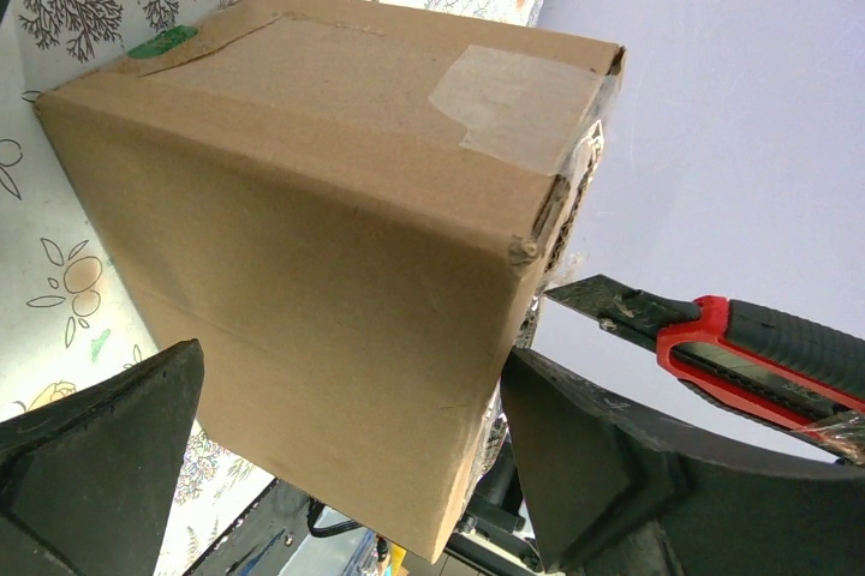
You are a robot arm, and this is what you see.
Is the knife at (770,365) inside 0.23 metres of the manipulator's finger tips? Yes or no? yes
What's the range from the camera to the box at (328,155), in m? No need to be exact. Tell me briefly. It's roughly 0.10 metres from the lens.
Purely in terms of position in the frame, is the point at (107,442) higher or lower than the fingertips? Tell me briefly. The point at (107,442) is lower in the frame.
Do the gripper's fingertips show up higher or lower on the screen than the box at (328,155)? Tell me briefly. The gripper's fingertips are lower in the photo.
